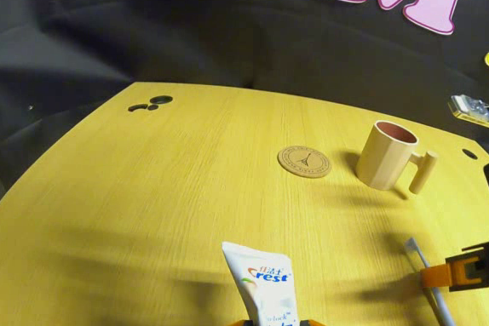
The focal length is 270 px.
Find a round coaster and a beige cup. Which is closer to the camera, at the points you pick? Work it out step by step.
Round coaster: at (304, 161), depth ≈ 44.8 cm
Beige cup: at (388, 152), depth ≈ 38.1 cm
Compare the depths: 38.1 < 44.8
Closer to the camera: beige cup
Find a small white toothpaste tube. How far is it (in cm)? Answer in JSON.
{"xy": [263, 276], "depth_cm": 13.2}
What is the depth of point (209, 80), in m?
0.605
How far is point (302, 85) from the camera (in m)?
0.620
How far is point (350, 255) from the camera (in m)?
0.319
